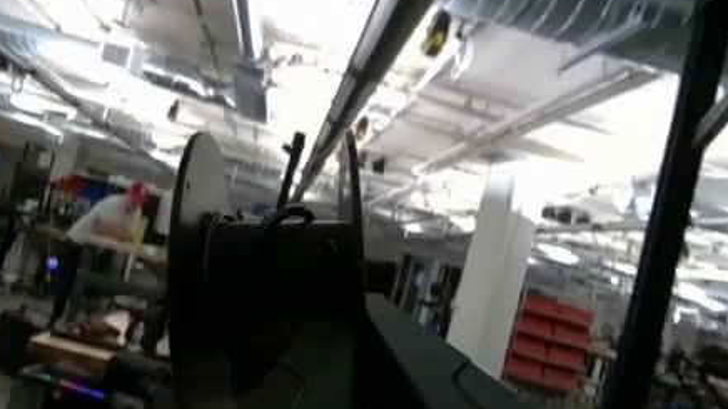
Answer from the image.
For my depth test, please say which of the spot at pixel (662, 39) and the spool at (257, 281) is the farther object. The spot at pixel (662, 39)
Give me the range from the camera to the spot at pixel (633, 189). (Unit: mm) 5355 mm
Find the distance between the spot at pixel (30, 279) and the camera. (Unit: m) 5.183 m
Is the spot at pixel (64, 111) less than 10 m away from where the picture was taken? Yes
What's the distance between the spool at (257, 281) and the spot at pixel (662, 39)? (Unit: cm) 313.6 cm
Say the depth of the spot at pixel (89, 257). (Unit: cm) 414.4 cm
